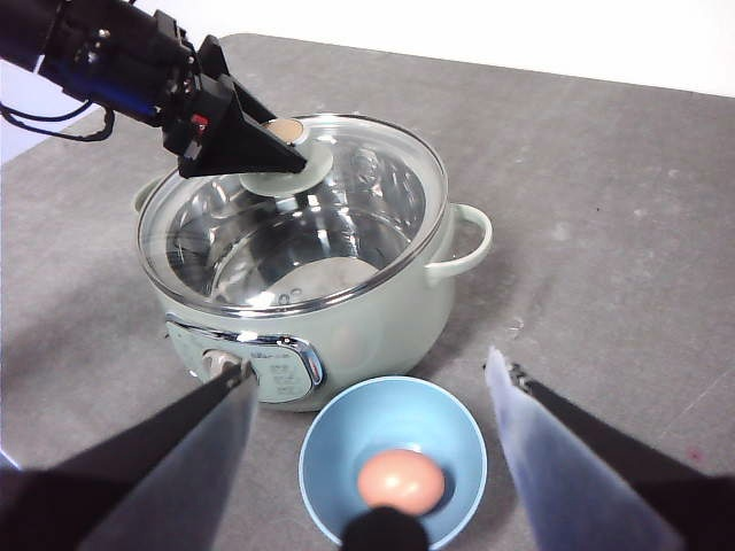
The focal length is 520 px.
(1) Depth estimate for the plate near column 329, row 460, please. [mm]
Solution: 359
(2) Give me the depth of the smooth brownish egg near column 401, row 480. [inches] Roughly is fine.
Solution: 13
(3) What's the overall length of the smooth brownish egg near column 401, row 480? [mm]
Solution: 58
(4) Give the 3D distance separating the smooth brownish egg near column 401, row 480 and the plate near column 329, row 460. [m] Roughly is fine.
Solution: 0.05
